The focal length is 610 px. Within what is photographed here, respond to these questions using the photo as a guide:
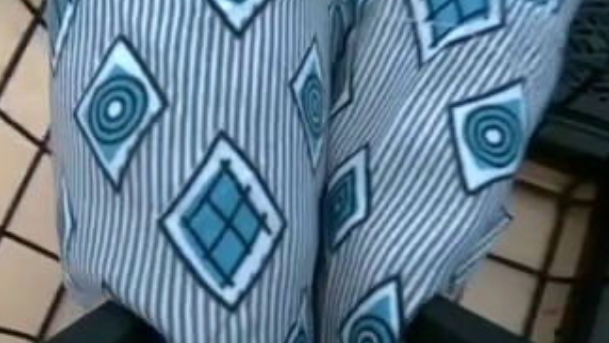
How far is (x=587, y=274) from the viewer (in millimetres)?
214

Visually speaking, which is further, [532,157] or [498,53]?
[532,157]

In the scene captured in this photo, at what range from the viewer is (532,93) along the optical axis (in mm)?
108

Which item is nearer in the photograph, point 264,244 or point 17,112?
point 264,244

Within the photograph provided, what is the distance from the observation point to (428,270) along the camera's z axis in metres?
0.099

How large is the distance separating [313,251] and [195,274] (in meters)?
0.022

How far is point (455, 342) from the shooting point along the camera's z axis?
8.8 centimetres

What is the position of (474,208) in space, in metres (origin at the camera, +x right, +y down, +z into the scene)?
(0.026, 0.006, 0.103)

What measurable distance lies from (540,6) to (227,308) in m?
0.071

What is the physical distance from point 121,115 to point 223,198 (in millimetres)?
20

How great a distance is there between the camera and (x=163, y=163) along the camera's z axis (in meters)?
0.090

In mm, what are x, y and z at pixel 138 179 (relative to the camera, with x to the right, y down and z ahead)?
(-25, 1, 90)

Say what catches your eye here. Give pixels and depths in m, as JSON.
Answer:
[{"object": "fat white roll", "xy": [208, 149], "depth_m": 0.092}]

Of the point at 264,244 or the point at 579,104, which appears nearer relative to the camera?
the point at 264,244

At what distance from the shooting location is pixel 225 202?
0.301ft

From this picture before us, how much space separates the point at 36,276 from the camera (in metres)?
0.205

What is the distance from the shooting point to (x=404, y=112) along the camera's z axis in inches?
4.13
